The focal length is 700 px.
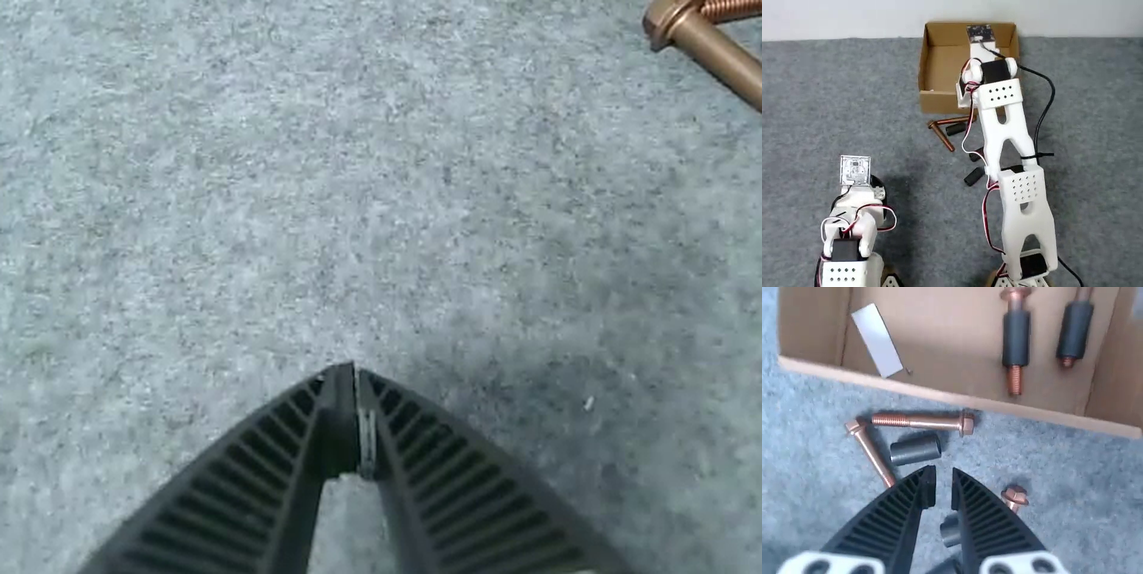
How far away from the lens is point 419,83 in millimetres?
219

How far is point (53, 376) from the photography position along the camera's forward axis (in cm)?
18.4

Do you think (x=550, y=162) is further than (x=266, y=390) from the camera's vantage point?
Yes

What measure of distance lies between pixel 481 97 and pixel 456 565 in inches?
6.36

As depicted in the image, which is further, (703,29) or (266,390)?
(703,29)

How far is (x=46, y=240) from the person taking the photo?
7.93 inches

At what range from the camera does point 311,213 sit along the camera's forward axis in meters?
0.200

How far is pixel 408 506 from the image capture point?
3.69 inches

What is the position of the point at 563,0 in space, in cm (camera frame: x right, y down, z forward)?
(6.1, -9.5, 23.0)

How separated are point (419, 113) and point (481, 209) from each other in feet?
0.128

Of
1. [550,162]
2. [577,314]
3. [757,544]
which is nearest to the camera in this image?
[757,544]

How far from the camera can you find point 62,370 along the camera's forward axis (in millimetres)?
185

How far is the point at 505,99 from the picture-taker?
8.41 inches

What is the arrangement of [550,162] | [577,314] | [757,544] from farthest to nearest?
[550,162] → [577,314] → [757,544]

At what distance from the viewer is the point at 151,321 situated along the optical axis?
18.9cm

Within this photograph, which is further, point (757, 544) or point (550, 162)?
point (550, 162)

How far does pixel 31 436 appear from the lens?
7.01 inches

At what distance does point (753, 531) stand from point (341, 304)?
11.0 cm

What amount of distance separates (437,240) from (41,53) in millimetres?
148

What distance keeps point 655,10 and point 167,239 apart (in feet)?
0.526

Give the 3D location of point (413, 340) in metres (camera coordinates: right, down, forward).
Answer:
(0.008, 0.014, 0.182)

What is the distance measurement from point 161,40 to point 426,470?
0.188 metres

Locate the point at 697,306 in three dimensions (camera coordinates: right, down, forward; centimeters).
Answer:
(8.2, 0.5, 18.0)
